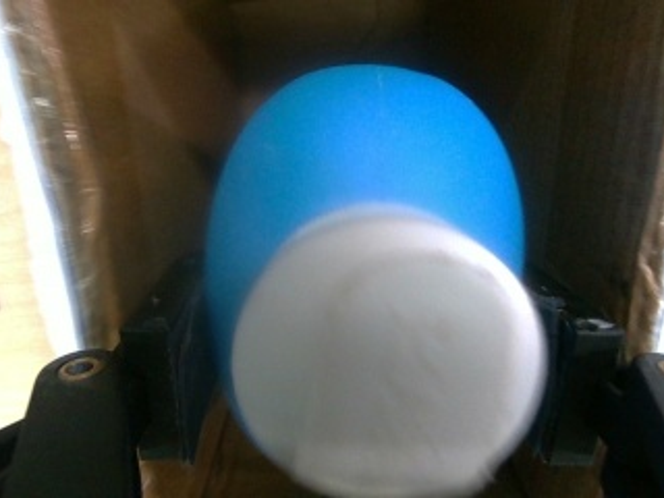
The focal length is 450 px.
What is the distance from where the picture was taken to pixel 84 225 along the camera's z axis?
0.246 feet

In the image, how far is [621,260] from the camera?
83 millimetres

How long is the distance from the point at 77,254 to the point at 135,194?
0.070 ft

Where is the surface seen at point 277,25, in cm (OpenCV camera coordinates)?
(-2.6, -10.6, 21.2)

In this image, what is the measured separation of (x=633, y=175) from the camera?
7.8 centimetres

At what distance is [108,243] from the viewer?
81mm

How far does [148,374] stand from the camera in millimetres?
70

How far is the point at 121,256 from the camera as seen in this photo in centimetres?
7.9

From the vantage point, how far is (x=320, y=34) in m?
0.214

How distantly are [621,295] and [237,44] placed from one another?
198mm

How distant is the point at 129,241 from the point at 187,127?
0.054m

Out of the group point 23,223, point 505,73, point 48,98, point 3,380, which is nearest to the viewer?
point 48,98

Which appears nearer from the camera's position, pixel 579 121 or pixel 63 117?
pixel 63 117

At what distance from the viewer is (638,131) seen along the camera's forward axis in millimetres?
76

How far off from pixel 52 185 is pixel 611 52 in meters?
0.098

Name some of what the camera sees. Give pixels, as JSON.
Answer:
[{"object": "bottle", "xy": [368, 239]}]

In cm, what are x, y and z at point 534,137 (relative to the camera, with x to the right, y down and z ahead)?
(4.7, -2.6, 10.8)

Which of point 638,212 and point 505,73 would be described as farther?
point 505,73
